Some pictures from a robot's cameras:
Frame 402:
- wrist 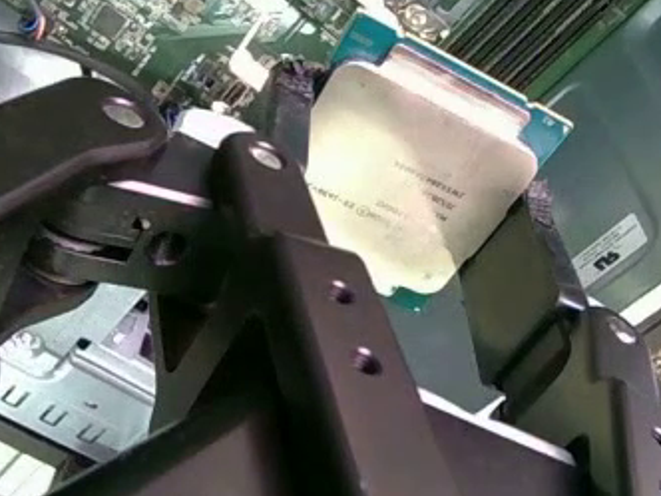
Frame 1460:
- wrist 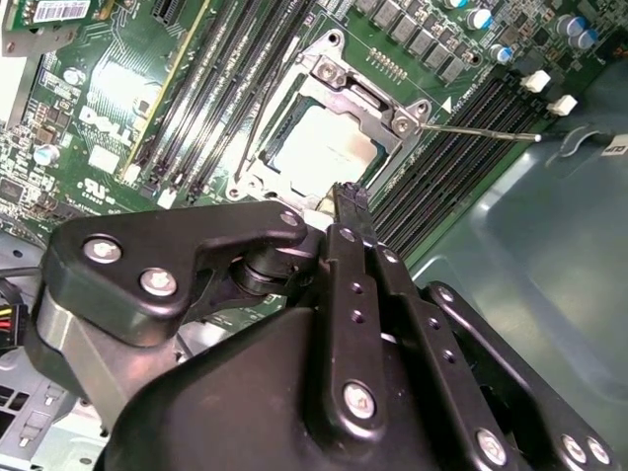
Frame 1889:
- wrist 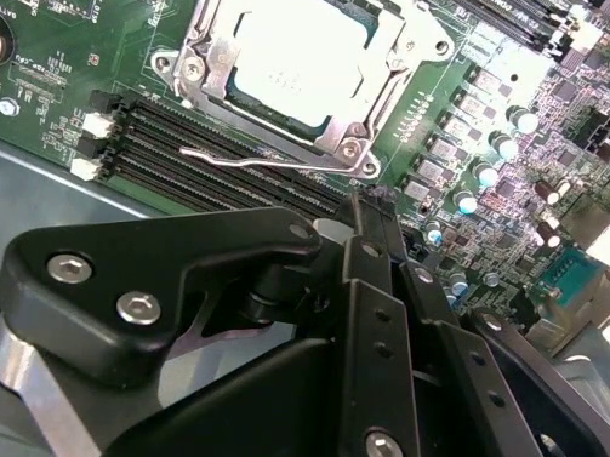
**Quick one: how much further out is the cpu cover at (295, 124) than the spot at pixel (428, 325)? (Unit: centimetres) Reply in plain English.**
9.6 centimeters farther.

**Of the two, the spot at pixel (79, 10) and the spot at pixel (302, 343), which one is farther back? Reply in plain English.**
I'd go with the spot at pixel (79, 10).

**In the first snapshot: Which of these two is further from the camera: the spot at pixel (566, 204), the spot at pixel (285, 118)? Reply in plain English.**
The farther one is the spot at pixel (566, 204).

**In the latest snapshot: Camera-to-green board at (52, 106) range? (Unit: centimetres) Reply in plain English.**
It's 20.6 centimeters away.

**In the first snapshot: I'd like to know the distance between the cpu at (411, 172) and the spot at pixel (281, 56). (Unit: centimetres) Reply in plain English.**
Around 20.3 centimeters, point to point.

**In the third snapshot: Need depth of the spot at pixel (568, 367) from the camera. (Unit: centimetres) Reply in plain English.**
Its depth is about 19.2 centimeters.

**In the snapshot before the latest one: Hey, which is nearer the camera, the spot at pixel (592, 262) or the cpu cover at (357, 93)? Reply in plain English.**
The spot at pixel (592, 262) is closer.

